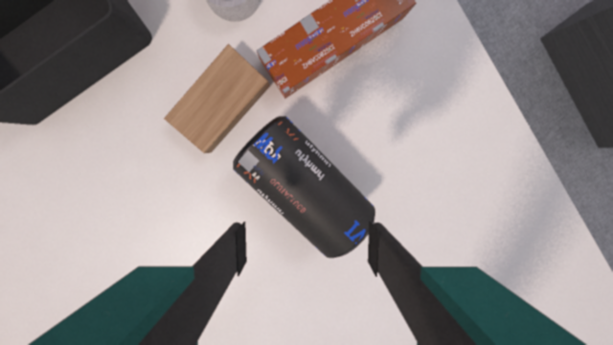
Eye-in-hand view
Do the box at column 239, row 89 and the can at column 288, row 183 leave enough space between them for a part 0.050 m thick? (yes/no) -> no
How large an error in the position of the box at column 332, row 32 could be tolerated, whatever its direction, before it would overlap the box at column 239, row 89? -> approximately 0.005 m
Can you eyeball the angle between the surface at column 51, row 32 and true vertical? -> approximately 90°
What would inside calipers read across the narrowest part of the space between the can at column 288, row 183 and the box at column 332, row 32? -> approximately 0.022 m
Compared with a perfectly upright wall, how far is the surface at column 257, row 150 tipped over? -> approximately 85°
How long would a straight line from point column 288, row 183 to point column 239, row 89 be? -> approximately 0.102 m
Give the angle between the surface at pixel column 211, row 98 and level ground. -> approximately 0°
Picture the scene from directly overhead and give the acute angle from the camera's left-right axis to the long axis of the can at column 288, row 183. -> approximately 45°
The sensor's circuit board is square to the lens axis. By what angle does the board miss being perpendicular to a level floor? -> approximately 82°
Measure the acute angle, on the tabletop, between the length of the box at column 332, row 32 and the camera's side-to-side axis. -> approximately 34°
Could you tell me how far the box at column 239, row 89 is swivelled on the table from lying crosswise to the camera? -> approximately 47°
